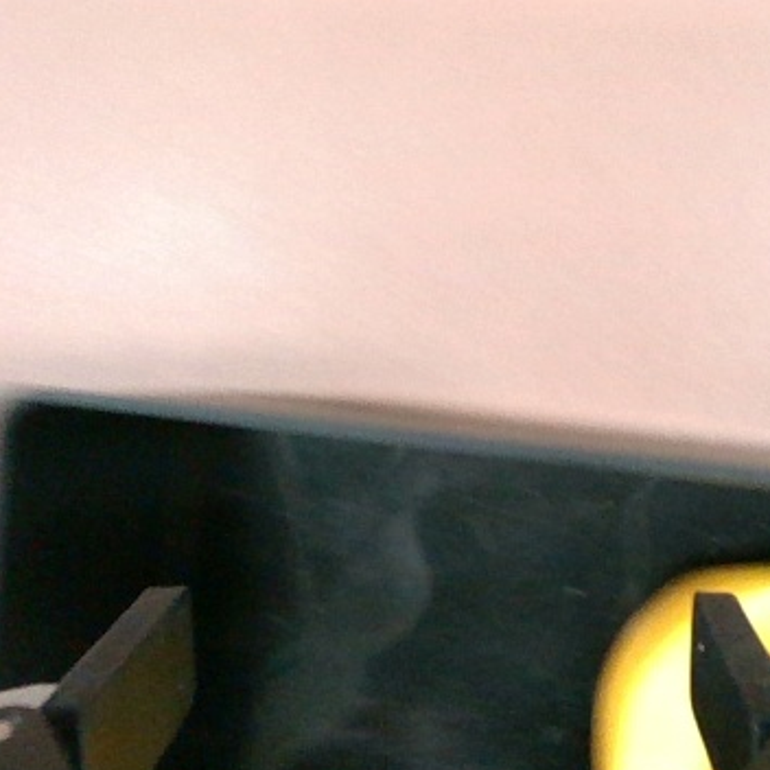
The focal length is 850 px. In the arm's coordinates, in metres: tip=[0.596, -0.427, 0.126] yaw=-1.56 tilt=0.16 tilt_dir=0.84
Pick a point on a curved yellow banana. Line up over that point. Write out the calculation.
Curved yellow banana: at (650, 766)
Going straight down, the gripper lands at: (511, 504)
Error right in the image ≈ 0.044 m
Error up in the image ≈ -0.070 m
Image right, in the arm's axes = (cos(yaw), sin(yaw)) = (cos(-1.56), sin(-1.56)) = (0.011, -1.000)
Image up, in the arm's axes = (-sin(yaw), cos(yaw)) = (1.000, 0.011)
Move = error right * image right + error up * image up = 0.044 * (0.011, -1.000) + (-0.070) * (1.000, 0.011) = (-0.070, -0.045) m
New position = tip + move = (0.596, -0.427) + (-0.070, -0.045) = (0.526, -0.472) m
Distance to move = sqrt((-0.070)^2 + (-0.045)^2) = 0.083 m
Lined up before the move (within 0.02 m)? 0.083 >= 0.02, so no
